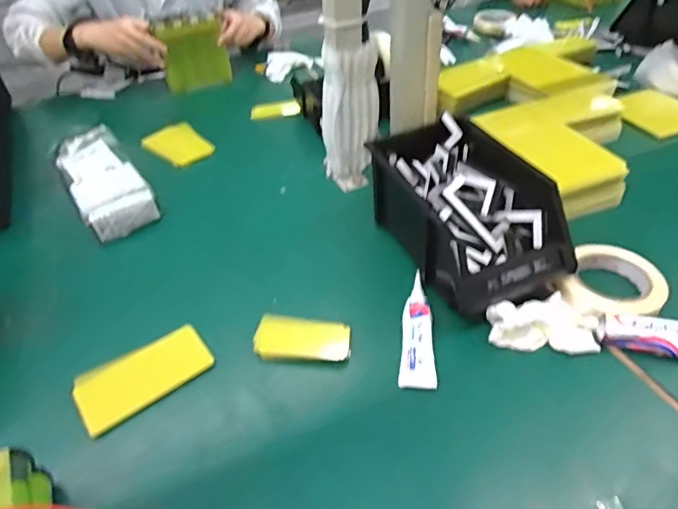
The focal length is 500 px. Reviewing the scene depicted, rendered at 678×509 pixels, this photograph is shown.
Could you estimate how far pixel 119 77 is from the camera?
1.125 meters

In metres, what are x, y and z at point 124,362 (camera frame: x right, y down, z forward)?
(-0.242, 0.122, 0.561)

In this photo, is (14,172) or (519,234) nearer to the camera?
(519,234)

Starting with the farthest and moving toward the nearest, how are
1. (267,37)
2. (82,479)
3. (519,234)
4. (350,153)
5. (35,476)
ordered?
(267,37), (350,153), (519,234), (82,479), (35,476)

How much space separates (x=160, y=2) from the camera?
1.218 meters

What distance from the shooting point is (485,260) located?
60.5 centimetres

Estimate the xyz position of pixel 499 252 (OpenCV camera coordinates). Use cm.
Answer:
(19.6, -0.3, 60.6)

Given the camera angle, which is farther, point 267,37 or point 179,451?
point 267,37

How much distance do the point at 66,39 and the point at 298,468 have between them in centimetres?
101.7

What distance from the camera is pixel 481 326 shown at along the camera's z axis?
565 millimetres

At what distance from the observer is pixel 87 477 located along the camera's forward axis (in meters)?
0.476

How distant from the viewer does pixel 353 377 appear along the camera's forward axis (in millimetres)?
566

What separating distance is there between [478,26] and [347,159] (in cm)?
72.2

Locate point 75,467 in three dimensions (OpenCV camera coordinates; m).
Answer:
(-0.253, 0.205, 0.478)

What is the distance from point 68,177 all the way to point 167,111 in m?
0.361

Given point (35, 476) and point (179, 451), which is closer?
point (35, 476)

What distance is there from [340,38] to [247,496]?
57.4cm

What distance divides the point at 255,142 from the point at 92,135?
27.8 centimetres

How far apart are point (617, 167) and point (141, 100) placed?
0.983m

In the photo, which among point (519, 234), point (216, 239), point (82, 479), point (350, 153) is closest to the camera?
point (82, 479)

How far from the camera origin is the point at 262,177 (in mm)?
818

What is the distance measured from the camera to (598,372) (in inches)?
20.24

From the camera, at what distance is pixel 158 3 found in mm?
1218
